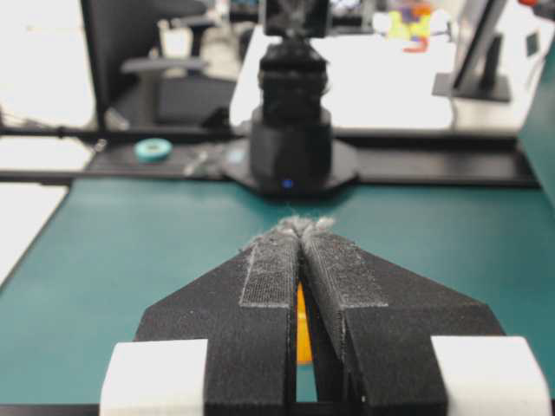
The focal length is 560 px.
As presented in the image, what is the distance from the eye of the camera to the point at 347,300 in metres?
0.100

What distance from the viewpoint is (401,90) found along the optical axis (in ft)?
3.825

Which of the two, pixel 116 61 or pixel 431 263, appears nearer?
pixel 431 263

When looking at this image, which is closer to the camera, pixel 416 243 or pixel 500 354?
pixel 500 354

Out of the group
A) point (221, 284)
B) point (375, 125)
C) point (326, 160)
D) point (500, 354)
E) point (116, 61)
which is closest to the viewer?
point (500, 354)

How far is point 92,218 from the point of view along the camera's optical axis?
677 millimetres

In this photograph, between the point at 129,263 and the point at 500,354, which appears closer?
the point at 500,354

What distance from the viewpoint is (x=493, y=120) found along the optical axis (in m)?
1.031

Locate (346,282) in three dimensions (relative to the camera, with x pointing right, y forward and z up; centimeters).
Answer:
(1.3, 10.4, -1.2)

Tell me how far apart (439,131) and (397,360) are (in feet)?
2.727

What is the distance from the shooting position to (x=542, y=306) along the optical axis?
0.538 meters

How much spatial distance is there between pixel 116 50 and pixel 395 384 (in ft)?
3.879

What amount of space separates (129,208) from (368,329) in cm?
64.2

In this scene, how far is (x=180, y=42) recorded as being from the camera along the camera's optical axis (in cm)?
211.0

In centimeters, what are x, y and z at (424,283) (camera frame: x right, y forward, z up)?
(2.8, 10.7, -1.3)

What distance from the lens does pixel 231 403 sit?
7.7 centimetres

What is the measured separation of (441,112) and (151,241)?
656 millimetres

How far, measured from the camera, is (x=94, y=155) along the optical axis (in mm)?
816

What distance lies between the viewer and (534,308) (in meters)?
0.536

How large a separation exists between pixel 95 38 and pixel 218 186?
0.399 m

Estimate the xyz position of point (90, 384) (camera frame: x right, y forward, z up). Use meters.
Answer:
(-0.150, 0.461, -0.138)

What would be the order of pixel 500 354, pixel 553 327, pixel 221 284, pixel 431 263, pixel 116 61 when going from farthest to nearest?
1. pixel 116 61
2. pixel 431 263
3. pixel 553 327
4. pixel 221 284
5. pixel 500 354

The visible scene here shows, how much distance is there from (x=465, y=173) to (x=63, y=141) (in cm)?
60.8
